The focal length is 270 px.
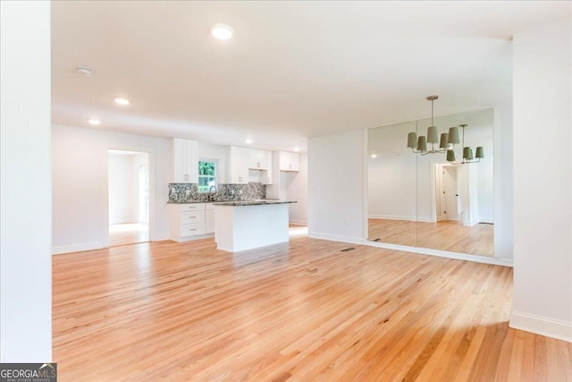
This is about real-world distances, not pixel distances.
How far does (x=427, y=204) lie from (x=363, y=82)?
3123 millimetres

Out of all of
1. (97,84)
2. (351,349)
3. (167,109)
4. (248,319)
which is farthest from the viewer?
(167,109)

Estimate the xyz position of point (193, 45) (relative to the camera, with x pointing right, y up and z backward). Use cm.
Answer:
(-79, 125, -235)

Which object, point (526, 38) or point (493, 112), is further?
point (493, 112)

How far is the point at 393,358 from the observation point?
1.87 metres

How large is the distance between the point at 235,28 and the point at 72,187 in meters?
4.98

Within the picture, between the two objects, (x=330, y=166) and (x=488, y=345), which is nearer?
(x=488, y=345)

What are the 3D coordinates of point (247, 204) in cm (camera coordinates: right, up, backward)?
(-74, -26, -523)

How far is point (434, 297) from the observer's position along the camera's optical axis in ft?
9.58

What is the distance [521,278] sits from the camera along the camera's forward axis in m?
2.22

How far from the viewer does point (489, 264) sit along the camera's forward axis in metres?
4.20

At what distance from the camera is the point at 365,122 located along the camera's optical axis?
205 inches

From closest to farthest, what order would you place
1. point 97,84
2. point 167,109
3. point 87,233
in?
1. point 97,84
2. point 167,109
3. point 87,233

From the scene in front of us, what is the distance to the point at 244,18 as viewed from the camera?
200 cm

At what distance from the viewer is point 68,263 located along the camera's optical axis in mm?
4371

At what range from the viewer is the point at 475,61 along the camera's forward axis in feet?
8.88

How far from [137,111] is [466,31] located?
4282 millimetres

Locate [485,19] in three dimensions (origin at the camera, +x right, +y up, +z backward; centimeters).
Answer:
(149, 128, -204)

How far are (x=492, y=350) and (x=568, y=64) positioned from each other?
7.12 feet

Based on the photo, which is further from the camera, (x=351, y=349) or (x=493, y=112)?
(x=493, y=112)

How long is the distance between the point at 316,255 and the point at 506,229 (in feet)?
9.65

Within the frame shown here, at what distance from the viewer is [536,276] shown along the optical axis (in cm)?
216

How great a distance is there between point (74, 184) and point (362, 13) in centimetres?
578
